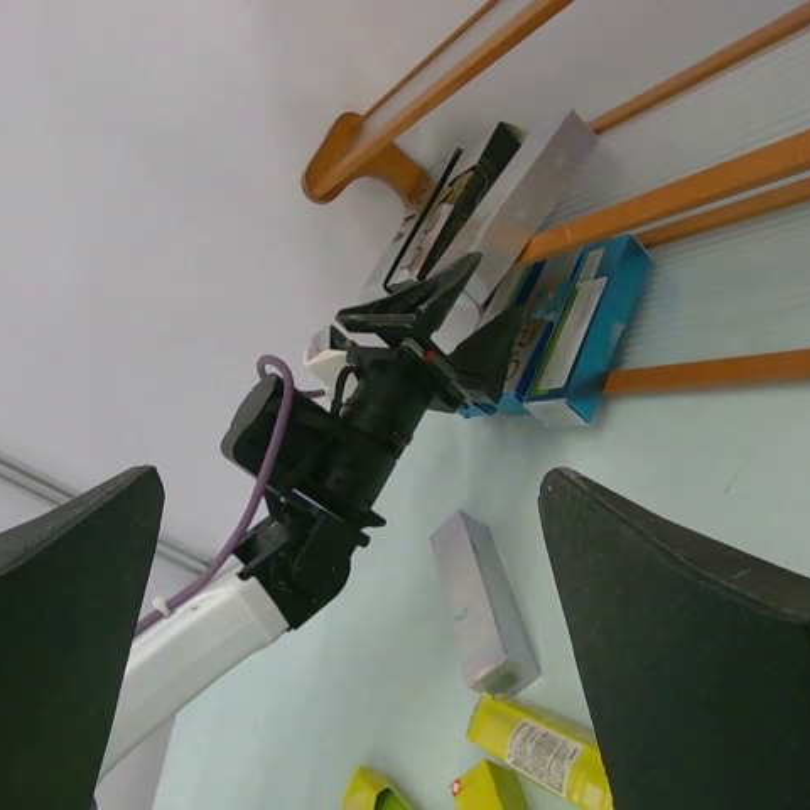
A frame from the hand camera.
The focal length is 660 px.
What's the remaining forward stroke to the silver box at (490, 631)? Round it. 4 in along the approach axis.
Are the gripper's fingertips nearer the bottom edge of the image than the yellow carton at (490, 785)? No.
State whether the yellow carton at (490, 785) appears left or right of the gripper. Right for the yellow carton at (490, 785).
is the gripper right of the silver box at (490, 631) No.
